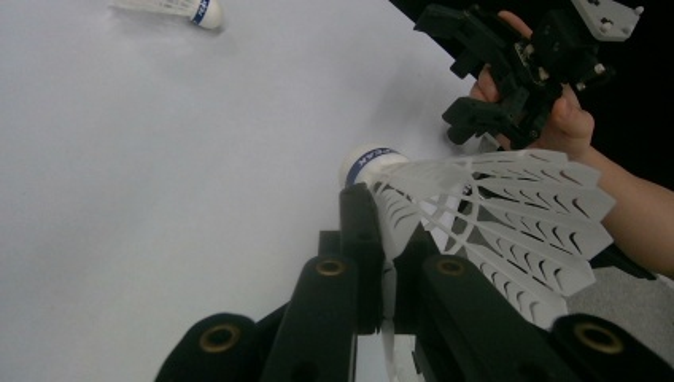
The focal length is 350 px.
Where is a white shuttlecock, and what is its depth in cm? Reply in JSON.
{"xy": [511, 207], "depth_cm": 14.5}
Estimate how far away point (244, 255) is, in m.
0.241
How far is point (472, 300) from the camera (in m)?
0.061
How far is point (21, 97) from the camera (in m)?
0.213
